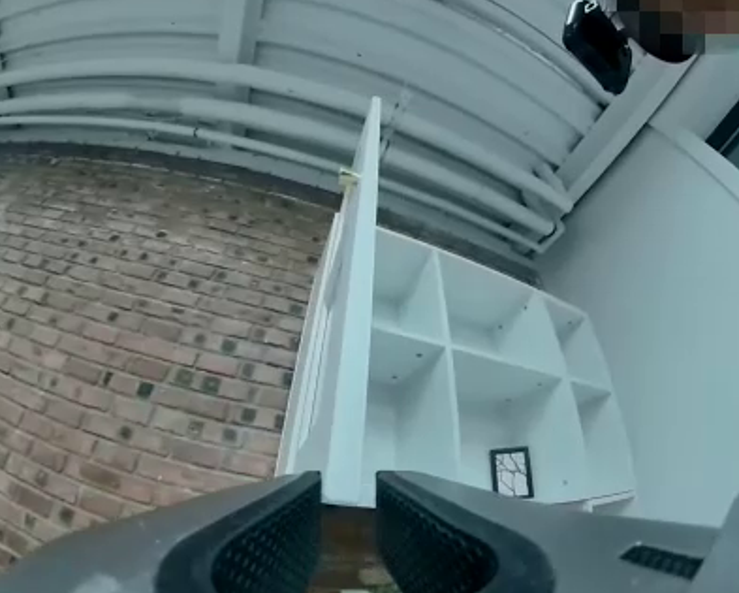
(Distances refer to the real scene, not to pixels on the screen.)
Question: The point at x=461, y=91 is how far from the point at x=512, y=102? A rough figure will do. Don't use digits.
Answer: twenty-eight centimetres

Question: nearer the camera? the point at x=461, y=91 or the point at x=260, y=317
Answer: the point at x=260, y=317

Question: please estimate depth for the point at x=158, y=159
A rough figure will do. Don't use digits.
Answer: one hundred eleven centimetres

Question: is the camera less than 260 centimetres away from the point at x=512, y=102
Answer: yep

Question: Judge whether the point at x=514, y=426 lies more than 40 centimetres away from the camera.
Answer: yep

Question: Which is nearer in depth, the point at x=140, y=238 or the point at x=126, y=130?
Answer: the point at x=140, y=238

